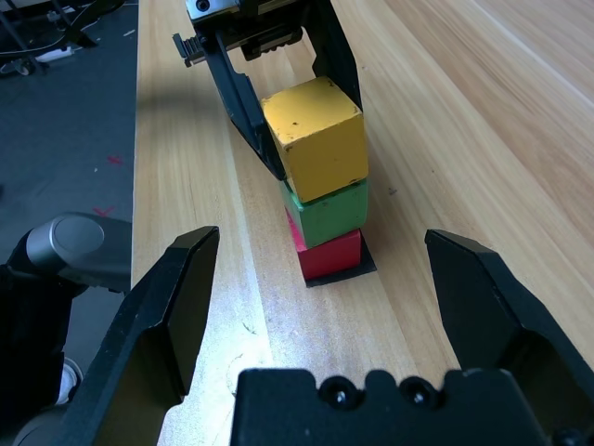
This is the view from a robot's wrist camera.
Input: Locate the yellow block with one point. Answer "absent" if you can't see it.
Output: (x=313, y=139)
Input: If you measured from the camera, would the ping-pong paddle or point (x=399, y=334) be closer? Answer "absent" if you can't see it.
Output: absent
